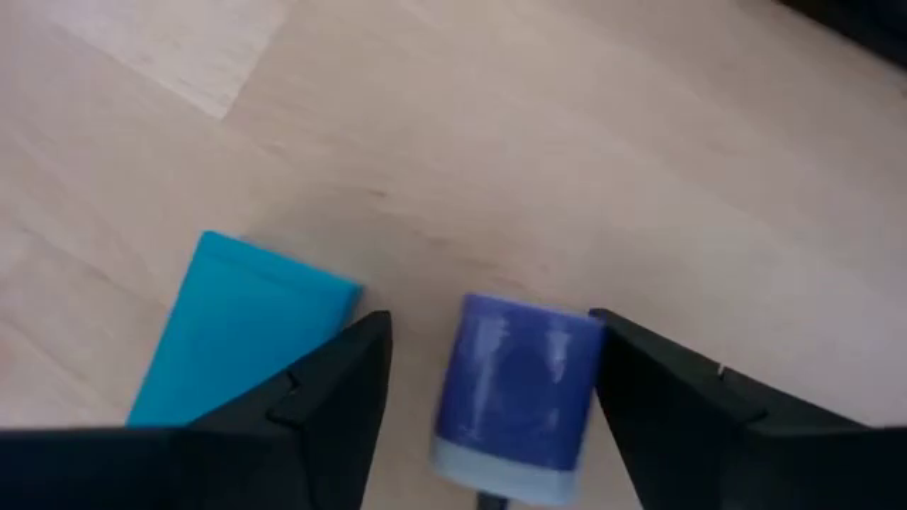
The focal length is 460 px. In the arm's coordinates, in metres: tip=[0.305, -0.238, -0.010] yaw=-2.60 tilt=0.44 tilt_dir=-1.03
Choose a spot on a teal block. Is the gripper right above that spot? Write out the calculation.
Teal block: at (262, 306)
Spot straight below the gripper: (496, 331)
Offset right in the picture ≈ -0.049 m
Offset up in the picture ≈ 0.006 m
Picture right, in the arm's axes = (cos(yaw), sin(yaw)) = (cos(-2.60), sin(-2.60)) = (-0.857, -0.516)
Picture up, in the arm's axes = (-sin(yaw), cos(yaw)) = (0.516, -0.857)
Move = offset right × picture right + offset up × picture up = -0.049 × (-0.857, -0.516) + 0.006 × (0.516, -0.857) = (0.045, 0.020) m
Goal = tip + move = (0.305, -0.238) + (0.045, 0.020) = (0.350, -0.218) m
Length of the move = √(0.045² + 0.020²) = 0.049 m
Lined up (within 0.02 m)? 0.049 ≥ 0.02, so no
